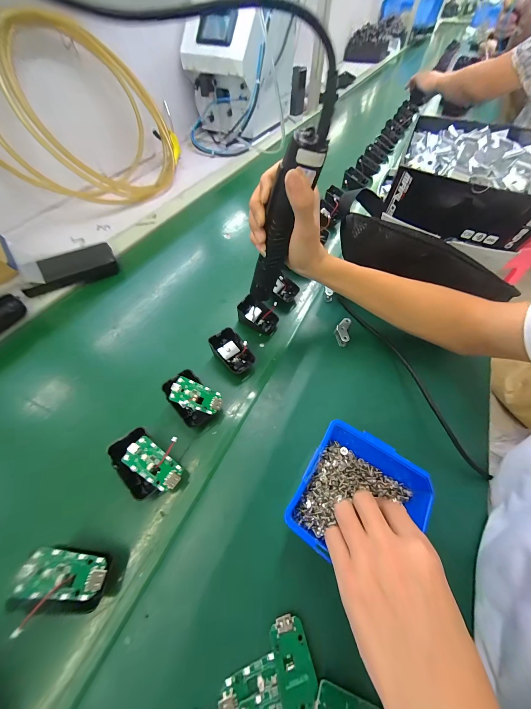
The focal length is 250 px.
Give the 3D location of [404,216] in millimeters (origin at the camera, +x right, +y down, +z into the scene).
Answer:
(248, -247, 438)

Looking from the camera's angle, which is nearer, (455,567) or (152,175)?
(455,567)

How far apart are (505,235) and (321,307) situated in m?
0.32

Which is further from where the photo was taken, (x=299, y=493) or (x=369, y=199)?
(x=369, y=199)

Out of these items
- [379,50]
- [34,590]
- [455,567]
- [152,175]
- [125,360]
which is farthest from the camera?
[379,50]

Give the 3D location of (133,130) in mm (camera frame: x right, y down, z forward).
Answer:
(-358, -605, 664)

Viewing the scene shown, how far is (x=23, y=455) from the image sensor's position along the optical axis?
0.69m

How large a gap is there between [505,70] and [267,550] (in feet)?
4.49

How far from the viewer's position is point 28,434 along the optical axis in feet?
2.33

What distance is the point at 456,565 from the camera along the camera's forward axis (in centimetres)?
26.0

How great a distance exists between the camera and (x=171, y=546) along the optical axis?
0.823ft

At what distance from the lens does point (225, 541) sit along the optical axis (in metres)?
0.25

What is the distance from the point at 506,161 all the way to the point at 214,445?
606 mm

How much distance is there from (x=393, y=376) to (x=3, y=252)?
0.66 meters

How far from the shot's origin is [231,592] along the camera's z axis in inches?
9.12

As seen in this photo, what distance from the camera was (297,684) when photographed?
19.6 centimetres

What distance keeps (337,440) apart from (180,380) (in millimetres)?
204

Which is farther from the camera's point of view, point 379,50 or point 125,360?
point 379,50

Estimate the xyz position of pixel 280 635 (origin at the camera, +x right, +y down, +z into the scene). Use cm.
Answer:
(1.3, 23.9, 20.9)

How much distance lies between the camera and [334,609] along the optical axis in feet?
0.73

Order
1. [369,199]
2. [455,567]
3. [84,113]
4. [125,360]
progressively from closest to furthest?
[455,567] < [369,199] < [84,113] < [125,360]

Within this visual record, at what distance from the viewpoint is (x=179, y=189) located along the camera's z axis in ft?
2.14

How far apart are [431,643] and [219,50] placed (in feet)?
4.01
